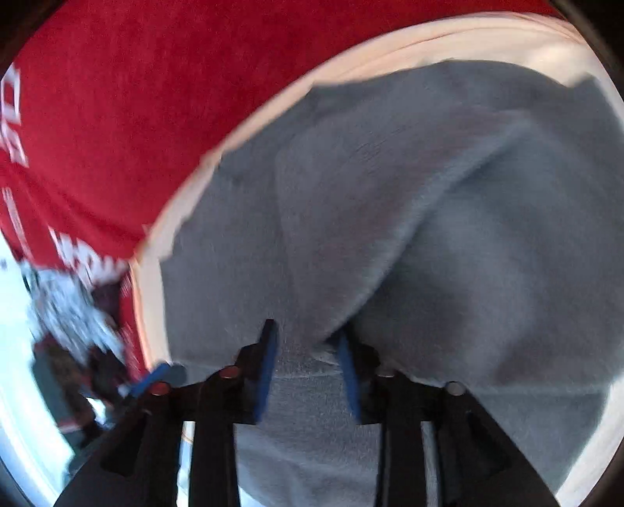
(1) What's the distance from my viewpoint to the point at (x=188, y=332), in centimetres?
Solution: 27.6 cm.
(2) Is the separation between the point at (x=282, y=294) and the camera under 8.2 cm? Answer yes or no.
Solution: No.
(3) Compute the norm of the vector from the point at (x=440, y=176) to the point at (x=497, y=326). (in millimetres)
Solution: 79 mm.
